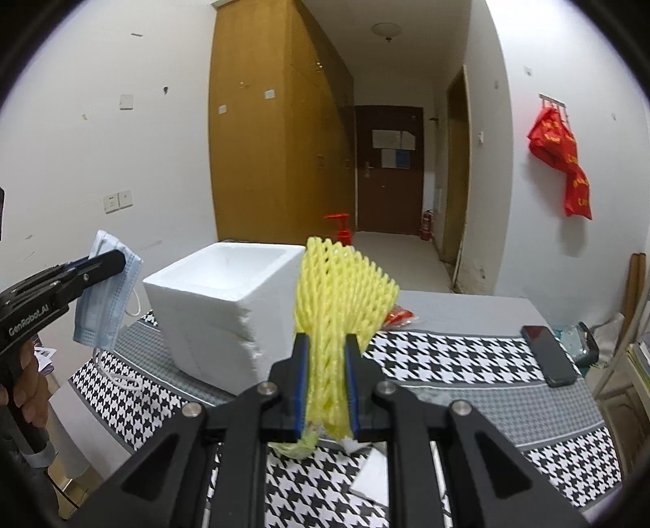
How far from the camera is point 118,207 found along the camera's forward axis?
86.7 cm

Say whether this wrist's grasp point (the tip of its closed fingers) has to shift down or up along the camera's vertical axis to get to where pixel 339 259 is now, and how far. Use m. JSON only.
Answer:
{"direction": "up", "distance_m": 0.047}

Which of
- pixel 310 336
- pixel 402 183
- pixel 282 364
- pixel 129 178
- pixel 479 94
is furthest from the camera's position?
pixel 402 183

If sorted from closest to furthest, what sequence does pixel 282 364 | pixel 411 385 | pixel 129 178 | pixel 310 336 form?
pixel 282 364, pixel 310 336, pixel 411 385, pixel 129 178

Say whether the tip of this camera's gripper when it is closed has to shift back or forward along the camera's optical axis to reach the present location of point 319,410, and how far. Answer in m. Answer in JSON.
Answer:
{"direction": "back", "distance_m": 0.031}

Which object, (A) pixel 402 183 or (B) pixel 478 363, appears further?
(A) pixel 402 183

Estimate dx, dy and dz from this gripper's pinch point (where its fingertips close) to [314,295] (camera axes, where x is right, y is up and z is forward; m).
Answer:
(-0.007, 0.026, 0.004)

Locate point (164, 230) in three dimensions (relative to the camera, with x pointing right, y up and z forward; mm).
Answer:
(-927, 263, 1204)

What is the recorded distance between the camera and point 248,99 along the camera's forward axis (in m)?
1.23

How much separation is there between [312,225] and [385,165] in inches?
88.12

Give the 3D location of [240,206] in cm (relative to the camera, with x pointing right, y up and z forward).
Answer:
(-57.2, 46.7, 155.8)

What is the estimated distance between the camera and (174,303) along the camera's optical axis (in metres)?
0.26

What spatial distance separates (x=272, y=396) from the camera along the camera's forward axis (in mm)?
75

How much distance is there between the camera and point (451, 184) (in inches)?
92.58

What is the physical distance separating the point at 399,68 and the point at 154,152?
3.41 metres

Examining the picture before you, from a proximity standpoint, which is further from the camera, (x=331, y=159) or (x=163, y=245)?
(x=331, y=159)

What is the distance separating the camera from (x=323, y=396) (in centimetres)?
10.0

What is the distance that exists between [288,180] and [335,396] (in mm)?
1505

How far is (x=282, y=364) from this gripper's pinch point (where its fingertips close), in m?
0.04

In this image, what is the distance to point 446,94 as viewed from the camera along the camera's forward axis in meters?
2.00

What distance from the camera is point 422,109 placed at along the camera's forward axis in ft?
9.57

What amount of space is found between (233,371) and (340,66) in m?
3.29

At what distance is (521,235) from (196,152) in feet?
6.64

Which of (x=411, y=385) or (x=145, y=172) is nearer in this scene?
(x=411, y=385)

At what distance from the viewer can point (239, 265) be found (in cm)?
40.3

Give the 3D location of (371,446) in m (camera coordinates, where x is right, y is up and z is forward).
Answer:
(0.052, -0.192, 0.231)

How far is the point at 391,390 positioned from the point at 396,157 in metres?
3.92
